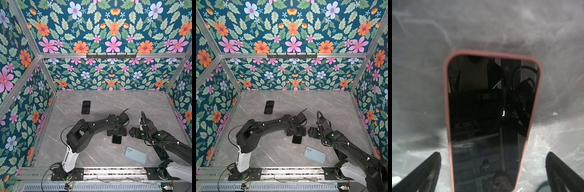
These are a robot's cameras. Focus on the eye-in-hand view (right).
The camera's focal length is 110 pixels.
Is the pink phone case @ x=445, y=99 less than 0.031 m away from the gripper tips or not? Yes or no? No
